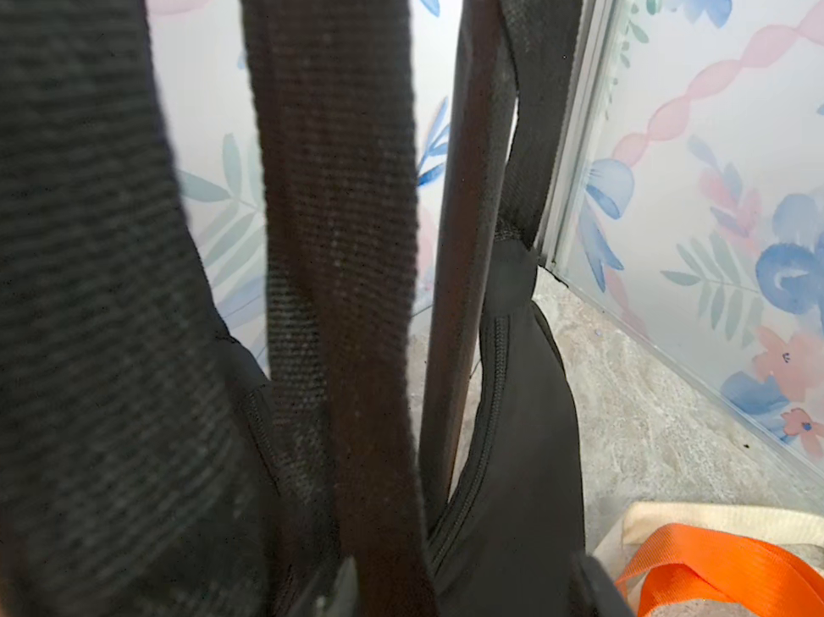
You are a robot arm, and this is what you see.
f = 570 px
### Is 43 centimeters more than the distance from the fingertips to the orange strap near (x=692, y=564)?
yes

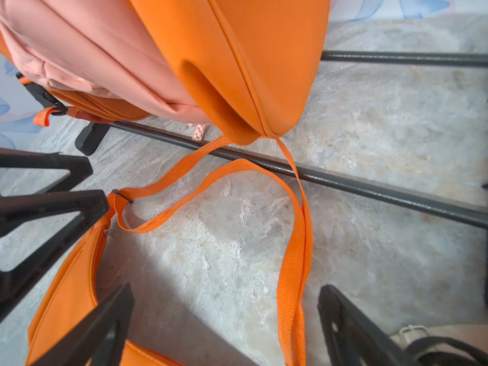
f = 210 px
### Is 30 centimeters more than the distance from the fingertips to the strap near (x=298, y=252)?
yes

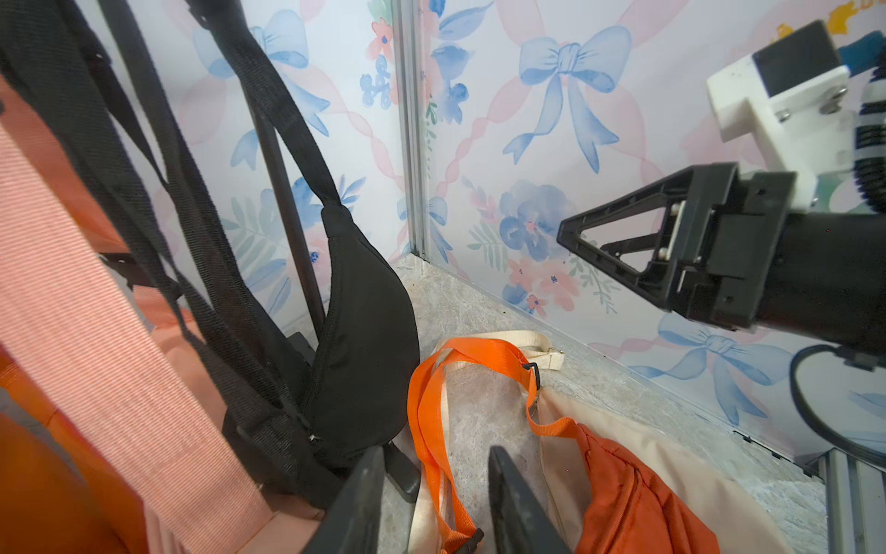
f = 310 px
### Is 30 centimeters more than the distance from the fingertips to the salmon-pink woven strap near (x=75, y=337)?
yes

